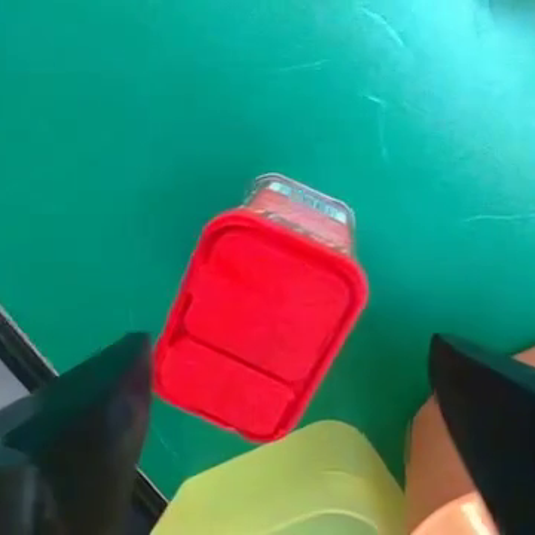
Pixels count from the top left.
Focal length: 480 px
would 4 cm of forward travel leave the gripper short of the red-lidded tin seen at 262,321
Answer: no
